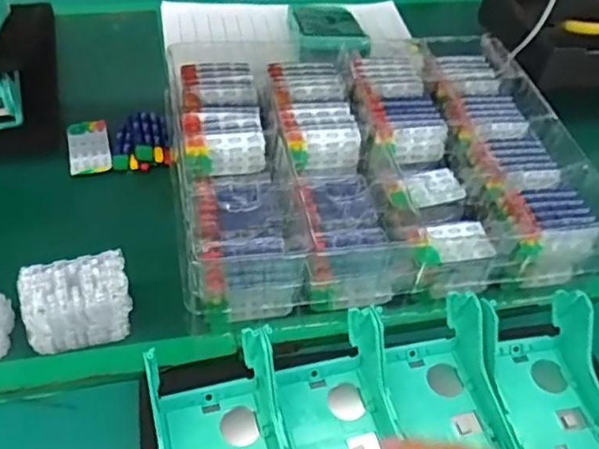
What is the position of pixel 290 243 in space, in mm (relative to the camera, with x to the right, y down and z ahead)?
(-7, 15, 470)

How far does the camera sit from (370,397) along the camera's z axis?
1.413ft

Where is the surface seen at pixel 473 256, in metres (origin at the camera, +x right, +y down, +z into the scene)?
(0.134, 0.025, 0.468)

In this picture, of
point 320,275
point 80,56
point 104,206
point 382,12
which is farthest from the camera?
point 382,12

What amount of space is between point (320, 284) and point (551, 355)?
0.606ft

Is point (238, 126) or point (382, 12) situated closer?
point (238, 126)

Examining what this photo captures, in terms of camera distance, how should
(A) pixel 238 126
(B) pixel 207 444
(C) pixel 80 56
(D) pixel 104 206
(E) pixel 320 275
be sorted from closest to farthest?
(B) pixel 207 444 → (E) pixel 320 275 → (A) pixel 238 126 → (D) pixel 104 206 → (C) pixel 80 56

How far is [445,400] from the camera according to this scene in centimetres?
43.6

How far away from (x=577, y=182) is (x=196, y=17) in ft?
1.560

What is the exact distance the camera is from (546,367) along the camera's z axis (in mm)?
460

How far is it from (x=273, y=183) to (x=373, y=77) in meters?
0.155

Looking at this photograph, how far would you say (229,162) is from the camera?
50.4 cm

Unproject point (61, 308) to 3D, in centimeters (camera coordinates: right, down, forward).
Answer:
(-15.5, 5.5, 39.1)

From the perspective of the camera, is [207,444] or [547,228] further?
[547,228]

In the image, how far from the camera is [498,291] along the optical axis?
0.496 meters

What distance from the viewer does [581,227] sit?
18.48 inches

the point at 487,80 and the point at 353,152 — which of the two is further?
the point at 487,80

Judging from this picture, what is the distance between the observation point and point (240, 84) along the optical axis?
21.71 inches

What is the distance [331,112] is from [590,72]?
0.372 m

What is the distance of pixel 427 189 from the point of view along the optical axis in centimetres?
51.8

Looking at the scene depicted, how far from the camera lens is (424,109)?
553mm

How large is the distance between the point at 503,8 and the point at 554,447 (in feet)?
1.649

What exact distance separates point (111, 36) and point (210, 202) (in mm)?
327
